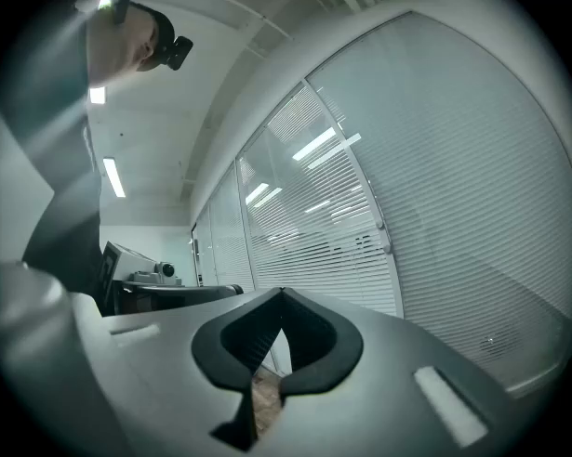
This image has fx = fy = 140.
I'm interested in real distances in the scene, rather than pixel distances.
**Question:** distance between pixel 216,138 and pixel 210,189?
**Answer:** about 87 centimetres

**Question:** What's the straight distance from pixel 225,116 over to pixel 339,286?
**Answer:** about 255 centimetres

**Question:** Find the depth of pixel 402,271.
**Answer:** about 46 centimetres

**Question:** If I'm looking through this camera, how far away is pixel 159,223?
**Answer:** about 278 centimetres

